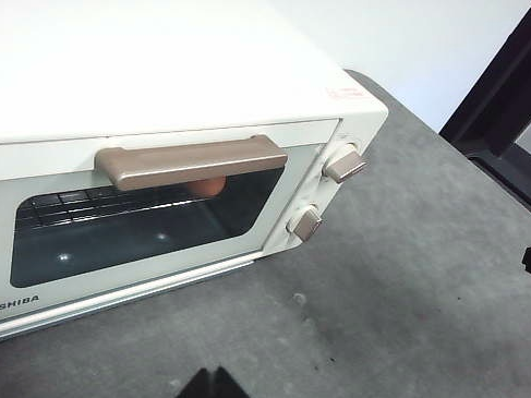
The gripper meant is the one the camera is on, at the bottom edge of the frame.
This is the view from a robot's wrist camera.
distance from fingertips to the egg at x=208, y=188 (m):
0.300
